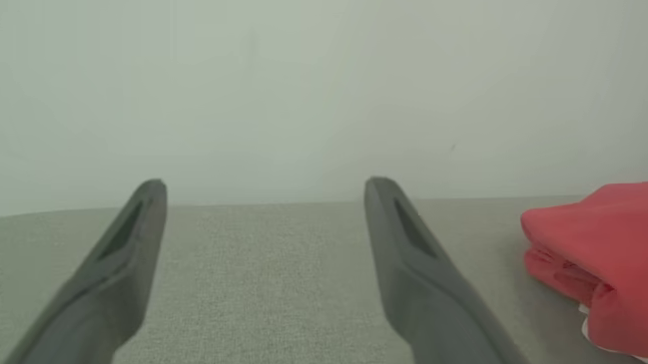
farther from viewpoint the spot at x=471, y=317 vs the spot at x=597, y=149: spot at x=597, y=149
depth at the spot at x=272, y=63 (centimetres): 58.9
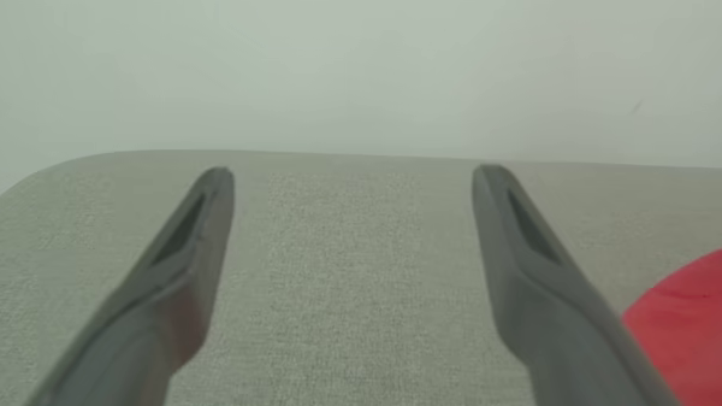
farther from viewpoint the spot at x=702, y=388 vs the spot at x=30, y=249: spot at x=30, y=249
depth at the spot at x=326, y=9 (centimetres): 60.2
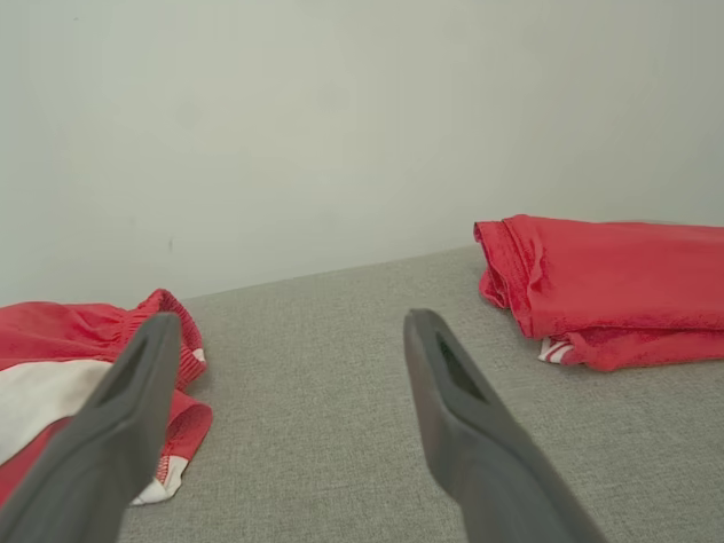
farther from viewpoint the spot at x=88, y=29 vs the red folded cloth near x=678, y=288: spot at x=88, y=29
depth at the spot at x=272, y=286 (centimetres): 47.4
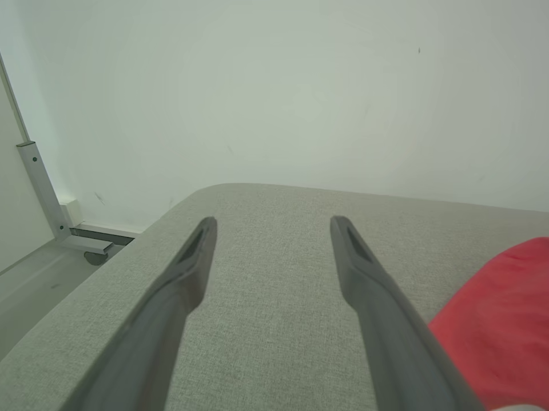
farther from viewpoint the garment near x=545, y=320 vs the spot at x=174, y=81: spot at x=174, y=81
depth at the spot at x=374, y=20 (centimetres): 54.2
